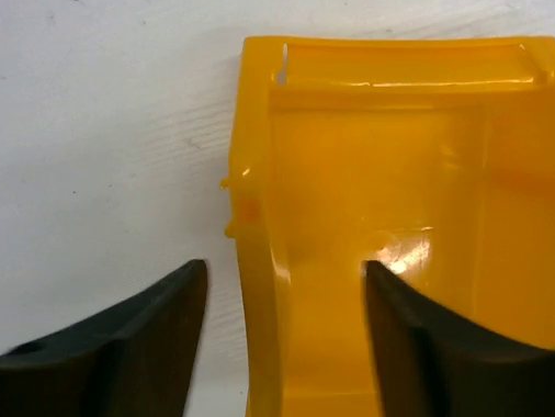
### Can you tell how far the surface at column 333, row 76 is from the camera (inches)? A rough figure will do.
~6 in

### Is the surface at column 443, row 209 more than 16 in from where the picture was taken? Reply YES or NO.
NO

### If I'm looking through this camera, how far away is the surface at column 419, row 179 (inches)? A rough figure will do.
~8 in

